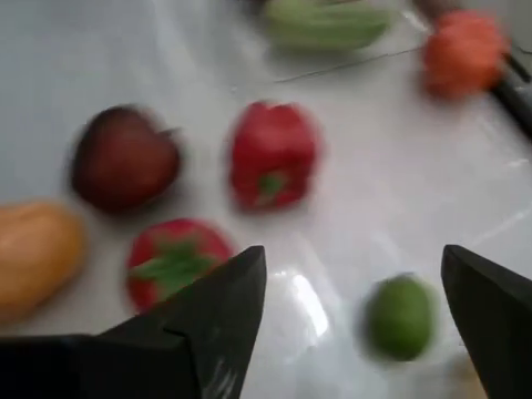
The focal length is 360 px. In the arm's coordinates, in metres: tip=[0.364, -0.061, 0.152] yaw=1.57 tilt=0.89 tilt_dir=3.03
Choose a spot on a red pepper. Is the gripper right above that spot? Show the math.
Red pepper: pixel (276, 134)
Where the gripper would land: (303, 343)
Error right in the picture ≈ -0.029 m
Error up in the picture ≈ 0.120 m
Picture right, in the arm's axes = (cos(yaw), sin(yaw)) = (cos(1.57), sin(1.57)) = (0.001, 1.000)
Picture up, in the arm's axes = (-sin(yaw), cos(yaw)) = (-1.000, 0.001)
Move = error right × picture right + error up × picture up = -0.029 × (0.001, 1.000) + 0.120 × (-1.000, 0.001) = (-0.120, -0.029) m
Goal = tip + move = (0.364, -0.061) + (-0.120, -0.029) = (0.244, -0.090) m
Length of the move = √((-0.120)² + (-0.029)²) = 0.123 m
Lined up (within 0.02 m)? 0.123 ≥ 0.02, so no
